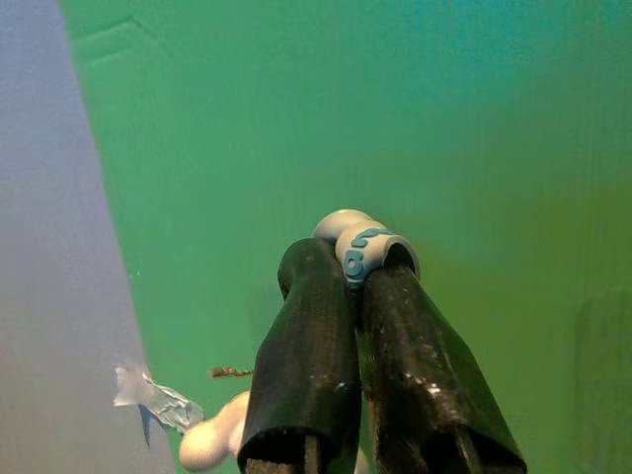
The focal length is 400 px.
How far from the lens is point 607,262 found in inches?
3.78

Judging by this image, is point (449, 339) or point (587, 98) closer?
point (449, 339)

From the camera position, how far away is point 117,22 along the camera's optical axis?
0.16m

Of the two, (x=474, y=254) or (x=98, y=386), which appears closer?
(x=474, y=254)

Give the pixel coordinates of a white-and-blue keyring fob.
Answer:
(357, 247)

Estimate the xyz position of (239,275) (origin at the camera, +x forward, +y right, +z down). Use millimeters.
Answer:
(156, -30, 17)

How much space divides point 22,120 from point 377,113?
21.4 cm

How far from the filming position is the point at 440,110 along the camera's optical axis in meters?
0.10

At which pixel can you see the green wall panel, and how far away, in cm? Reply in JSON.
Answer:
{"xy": [473, 127], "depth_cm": 9.9}

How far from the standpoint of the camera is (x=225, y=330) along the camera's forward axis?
0.565 feet

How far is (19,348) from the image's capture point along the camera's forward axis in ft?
1.01

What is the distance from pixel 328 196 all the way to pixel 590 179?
6.7 centimetres

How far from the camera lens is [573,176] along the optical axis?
9.4 cm

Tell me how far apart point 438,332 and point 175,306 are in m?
0.15

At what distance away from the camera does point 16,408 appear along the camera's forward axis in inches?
13.64

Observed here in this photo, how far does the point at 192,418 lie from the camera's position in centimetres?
20.5

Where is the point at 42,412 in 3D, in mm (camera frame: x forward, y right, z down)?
(320, -218, 145)

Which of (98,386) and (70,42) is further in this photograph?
(98,386)
